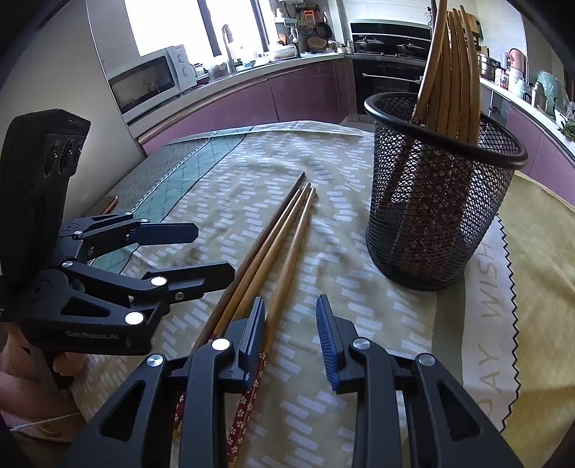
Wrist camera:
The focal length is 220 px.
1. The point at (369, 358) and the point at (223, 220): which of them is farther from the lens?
That would be the point at (223, 220).
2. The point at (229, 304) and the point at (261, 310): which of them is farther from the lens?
That would be the point at (229, 304).
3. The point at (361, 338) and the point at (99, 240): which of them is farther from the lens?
That would be the point at (99, 240).
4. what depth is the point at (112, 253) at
About 8.2 inches.
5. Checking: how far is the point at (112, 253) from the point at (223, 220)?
About 6.3 inches, straight-line.
